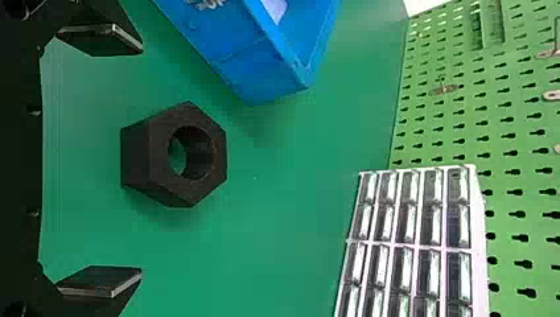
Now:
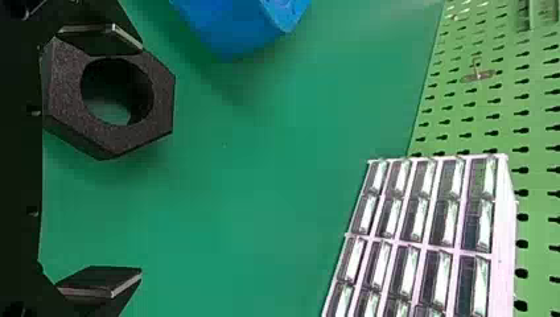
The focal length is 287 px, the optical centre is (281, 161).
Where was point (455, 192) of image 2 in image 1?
[437, 198]
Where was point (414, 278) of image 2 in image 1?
[410, 274]
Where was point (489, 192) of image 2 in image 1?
[464, 197]
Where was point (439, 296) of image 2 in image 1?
[433, 288]
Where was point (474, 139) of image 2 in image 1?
[445, 147]
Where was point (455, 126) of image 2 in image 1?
[427, 135]
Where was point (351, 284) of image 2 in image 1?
[358, 284]
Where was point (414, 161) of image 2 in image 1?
[400, 172]
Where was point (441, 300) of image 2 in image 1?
[435, 290]
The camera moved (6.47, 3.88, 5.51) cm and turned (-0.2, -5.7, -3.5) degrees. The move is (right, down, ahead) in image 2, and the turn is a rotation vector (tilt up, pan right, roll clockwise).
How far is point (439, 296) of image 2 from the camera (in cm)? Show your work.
In image 1: (433, 288)
Lens distortion: small
Without the rotation = (433, 288) rotated by (0.2, 5.7, 3.5) degrees = (463, 305)
Disparity in x = 463 − 439 = 24 px
Pixels from centre = 463 − 281 = 182 px
Depth = (focal length × move right − pixels from centre × move ahead) ÷ disparity = (287 × 6.47 − 182 × 5.51) ÷ 24 = (1856.89 − 1002.82) ÷ 24 = 854.07 ÷ 24 = 35.6 cm
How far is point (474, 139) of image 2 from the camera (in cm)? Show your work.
In image 1: (445, 147)
Lens distortion: small
Without the rotation = (445, 147) rotated by (0.2, 5.7, 3.5) degrees = (486, 157)
Disparity in y = 157 − 139 = 18 px
Pixels from centre = 157 − 161 = -4 px
Depth = (focal length × move down − pixels from centre × move ahead) ÷ disparity = (287 × 3.88 − (-4) × 5.51) ÷ 18 = (1113.56 − (-22.04)) ÷ 18 = 1135.6 ÷ 18 = 63.1 cm
